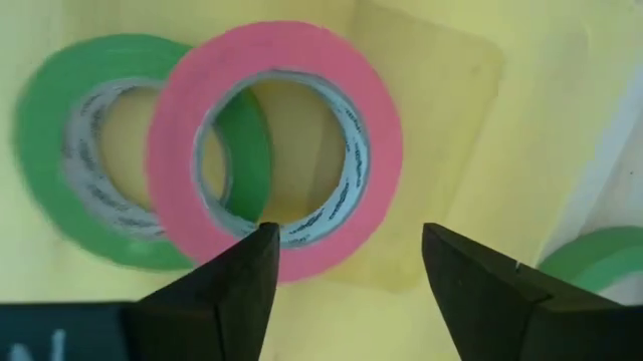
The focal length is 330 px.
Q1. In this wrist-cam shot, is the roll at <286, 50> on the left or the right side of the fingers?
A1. Left.

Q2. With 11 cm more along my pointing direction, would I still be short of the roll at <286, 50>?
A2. No.

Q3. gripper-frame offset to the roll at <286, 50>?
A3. 2.6 cm left; 6.2 cm up; 5.2 cm forward.

